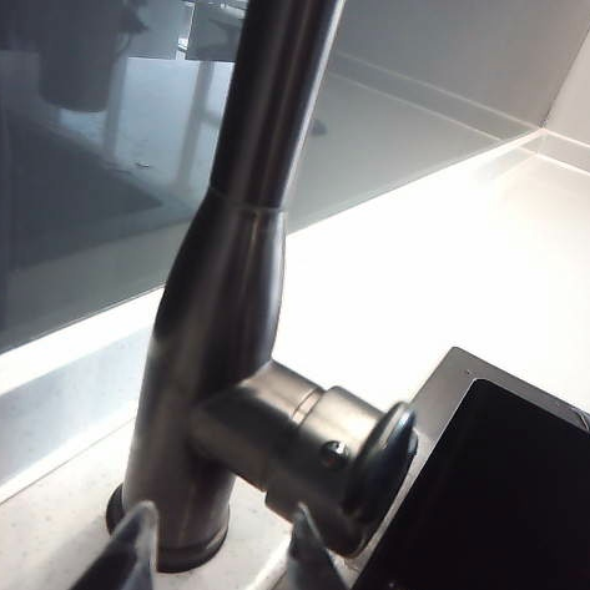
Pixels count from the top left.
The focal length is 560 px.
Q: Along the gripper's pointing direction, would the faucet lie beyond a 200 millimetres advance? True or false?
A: false
